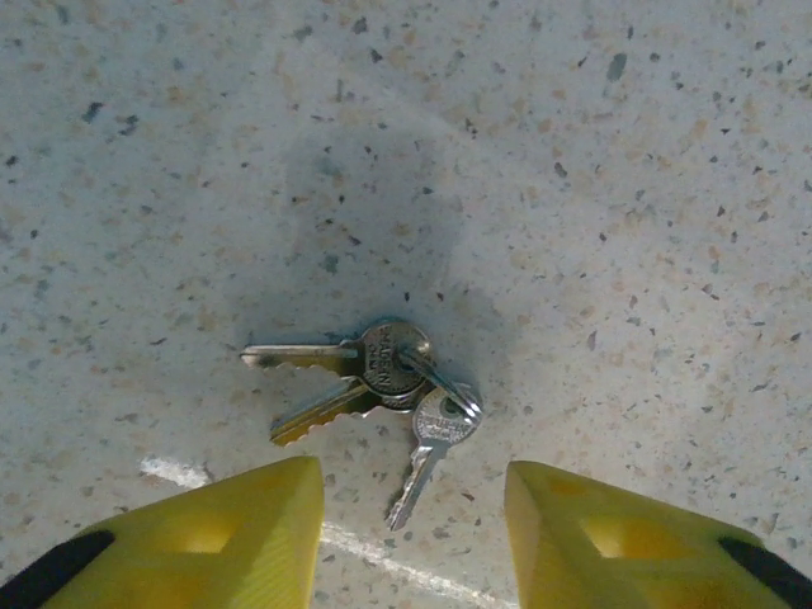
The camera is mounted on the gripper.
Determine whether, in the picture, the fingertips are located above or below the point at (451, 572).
above
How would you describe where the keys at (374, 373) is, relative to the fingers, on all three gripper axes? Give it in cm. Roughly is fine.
1 cm to the left; 1 cm up; 2 cm forward
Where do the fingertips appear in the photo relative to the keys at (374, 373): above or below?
below
